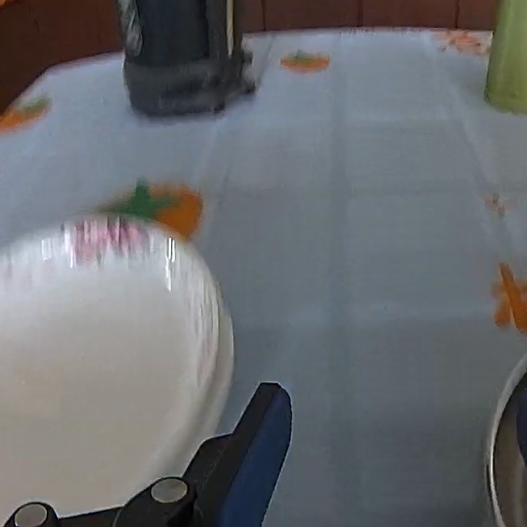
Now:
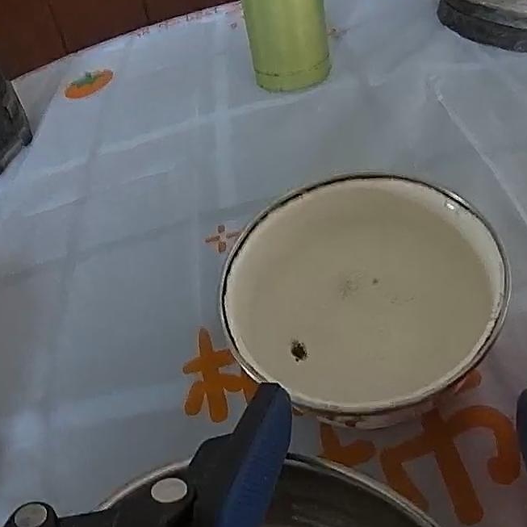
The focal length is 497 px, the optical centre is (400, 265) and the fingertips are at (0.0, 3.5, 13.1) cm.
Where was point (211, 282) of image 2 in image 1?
[500, 232]
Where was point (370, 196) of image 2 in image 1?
out of view
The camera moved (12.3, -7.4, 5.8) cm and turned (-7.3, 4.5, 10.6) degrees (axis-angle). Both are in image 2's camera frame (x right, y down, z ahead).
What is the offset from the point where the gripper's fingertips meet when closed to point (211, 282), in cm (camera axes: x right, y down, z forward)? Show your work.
Same point in image 1: (500, 232)
Lens distortion: small
Without the rotation = (500, 232) rotated by (7.3, -4.5, -10.6) degrees = (448, 154)
Shift in x = 448 - 211 = 237 px
Pixels from centre = 448 - 400 = 48 px
Depth = (focal length * move right - pixels from centre * move ahead) / shift = (497 * 12.3 - 48 * 5.8) / 237 = (6113.1 - 278.4) / 237 = 5834.7 / 237 = 24.6 cm
Right of the camera ~ -9.8 cm
Down from the camera ~ 0.9 cm
Offset = (right, down, depth) - fingertips = (-9.8, 0.9, 24.6) - (0.0, 3.5, 13.1) = (-9.8, -2.6, 11.5) cm
If I closed now, would that point be between the fingertips? no
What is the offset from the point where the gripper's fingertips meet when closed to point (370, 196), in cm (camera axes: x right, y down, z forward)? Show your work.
Same point in image 1: out of view, so can't triangulate
Depth ~ 20.8 cm
Right of the camera = (x - centre x) * depth / focal length = (370 - 400) * 20.8 / 497 = -1.3 cm
Down from the camera = (y - centre y) * depth / focal length = (196 - 265) * 20.8 / 497 = -2.9 cm
Offset = (right, down, depth) - fingertips = (-1.3, -2.9, 20.8) - (0.0, 3.5, 13.1) = (-1.3, -6.4, 7.7) cm
If I closed now, would that point be between the fingertips? no
